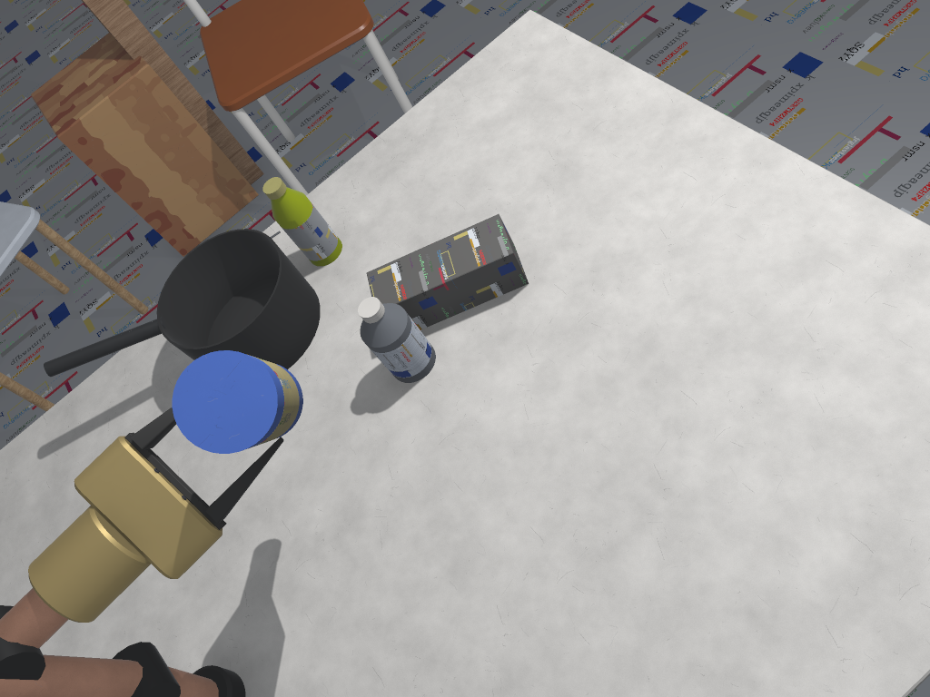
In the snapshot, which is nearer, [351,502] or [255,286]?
[351,502]

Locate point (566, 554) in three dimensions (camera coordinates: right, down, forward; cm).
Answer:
(11.1, 22.5, 90.4)

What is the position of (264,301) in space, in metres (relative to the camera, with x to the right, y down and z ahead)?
(-0.306, -0.071, 1.260)

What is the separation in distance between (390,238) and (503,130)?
245 mm

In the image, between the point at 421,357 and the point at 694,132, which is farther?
the point at 694,132

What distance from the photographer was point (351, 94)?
266.2 cm

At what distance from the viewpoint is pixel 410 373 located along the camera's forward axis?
1073 millimetres

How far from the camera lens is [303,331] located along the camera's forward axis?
117.1 centimetres

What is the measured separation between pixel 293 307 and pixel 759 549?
670mm

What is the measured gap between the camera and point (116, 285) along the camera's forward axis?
7.767 ft

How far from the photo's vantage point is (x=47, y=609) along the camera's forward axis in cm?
70.9

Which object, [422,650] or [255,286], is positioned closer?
[422,650]

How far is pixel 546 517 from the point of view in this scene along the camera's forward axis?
93.3cm

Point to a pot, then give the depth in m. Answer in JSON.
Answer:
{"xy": [224, 306], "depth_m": 1.286}

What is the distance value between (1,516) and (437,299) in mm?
742

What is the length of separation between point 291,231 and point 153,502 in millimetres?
558

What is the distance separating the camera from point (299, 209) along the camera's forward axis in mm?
1169

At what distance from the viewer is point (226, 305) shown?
50.63 inches
